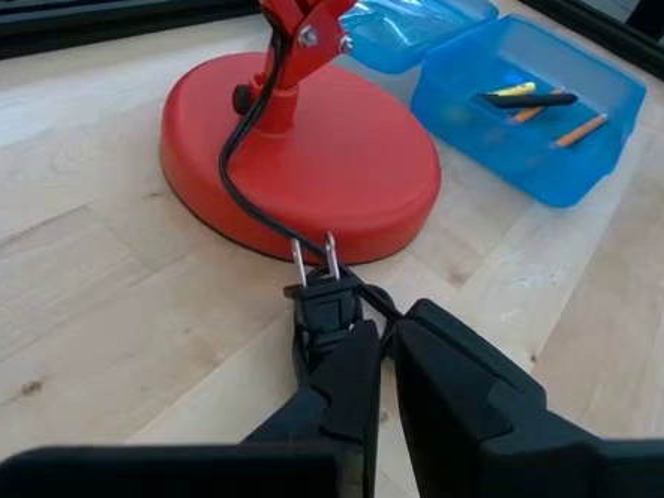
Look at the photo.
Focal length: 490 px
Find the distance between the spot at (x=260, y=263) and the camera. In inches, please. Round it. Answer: Relative to the camera, the spot at (x=260, y=263) sits at a depth of 8 inches.
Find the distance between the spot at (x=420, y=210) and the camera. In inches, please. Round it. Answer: Relative to the camera, the spot at (x=420, y=210) sits at a depth of 9 inches.
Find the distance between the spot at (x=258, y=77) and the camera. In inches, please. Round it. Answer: Relative to the camera, the spot at (x=258, y=77) sits at a depth of 9 inches.
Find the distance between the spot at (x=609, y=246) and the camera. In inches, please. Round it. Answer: Relative to the camera, the spot at (x=609, y=246) sits at a depth of 12 inches.
